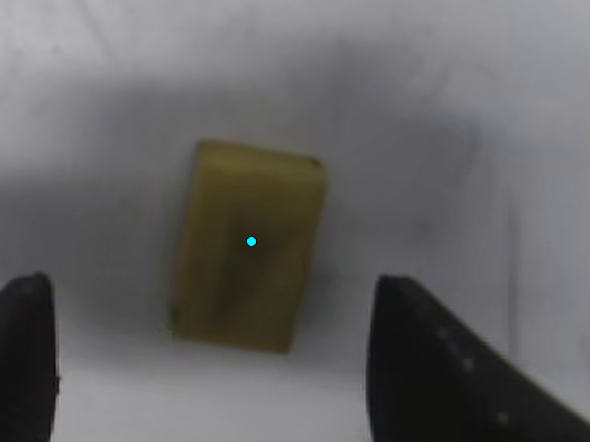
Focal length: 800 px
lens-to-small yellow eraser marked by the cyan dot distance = 13 centimeters
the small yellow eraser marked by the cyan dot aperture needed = 2 centimeters
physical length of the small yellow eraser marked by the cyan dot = 3 centimeters
